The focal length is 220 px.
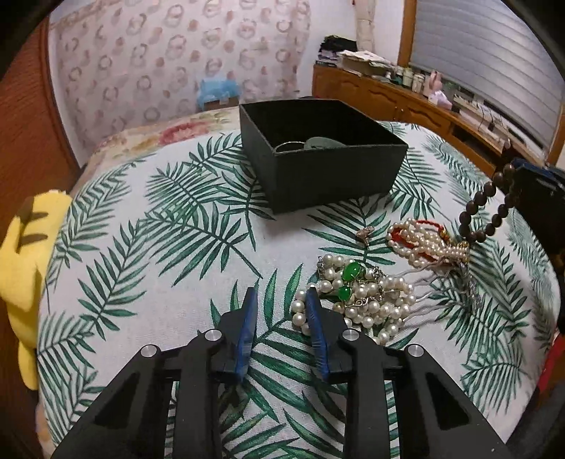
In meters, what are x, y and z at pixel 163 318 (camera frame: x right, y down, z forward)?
(-0.075, 0.050, 0.117)

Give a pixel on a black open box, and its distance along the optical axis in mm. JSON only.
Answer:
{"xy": [317, 159], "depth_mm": 141}

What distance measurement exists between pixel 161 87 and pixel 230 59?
2.121ft

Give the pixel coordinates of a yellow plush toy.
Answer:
(25, 254)

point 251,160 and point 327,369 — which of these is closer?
point 327,369

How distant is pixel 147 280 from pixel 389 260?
17.9cm

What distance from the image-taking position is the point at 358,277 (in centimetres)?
12.5

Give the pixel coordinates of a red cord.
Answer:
[400, 239]

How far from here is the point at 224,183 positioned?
198mm

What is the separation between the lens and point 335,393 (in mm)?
95

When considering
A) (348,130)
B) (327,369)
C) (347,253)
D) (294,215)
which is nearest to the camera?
(327,369)

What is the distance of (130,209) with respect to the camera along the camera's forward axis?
0.579ft

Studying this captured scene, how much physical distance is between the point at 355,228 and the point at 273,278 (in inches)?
3.06

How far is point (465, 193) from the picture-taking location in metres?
0.220

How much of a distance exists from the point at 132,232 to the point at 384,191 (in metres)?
0.240

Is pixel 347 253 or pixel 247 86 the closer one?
pixel 347 253

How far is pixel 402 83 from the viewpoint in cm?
122.4

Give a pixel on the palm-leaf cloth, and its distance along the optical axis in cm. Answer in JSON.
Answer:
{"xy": [159, 247], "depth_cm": 15.0}

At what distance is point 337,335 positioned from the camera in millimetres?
82

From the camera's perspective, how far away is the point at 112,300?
11.9 cm

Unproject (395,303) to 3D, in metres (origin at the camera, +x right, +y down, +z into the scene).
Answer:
(0.070, 0.039, 0.118)
